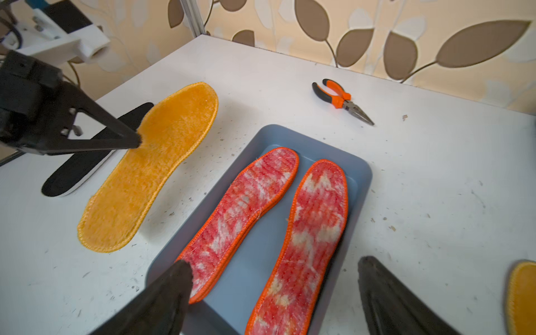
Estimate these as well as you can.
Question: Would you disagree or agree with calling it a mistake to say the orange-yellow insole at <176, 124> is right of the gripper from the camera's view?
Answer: Agree.

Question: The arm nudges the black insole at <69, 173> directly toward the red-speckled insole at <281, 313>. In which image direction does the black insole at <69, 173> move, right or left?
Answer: Right.

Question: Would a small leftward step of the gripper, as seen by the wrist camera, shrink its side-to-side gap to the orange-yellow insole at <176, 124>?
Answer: Yes.

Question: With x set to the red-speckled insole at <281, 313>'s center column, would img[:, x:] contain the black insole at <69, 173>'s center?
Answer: No.

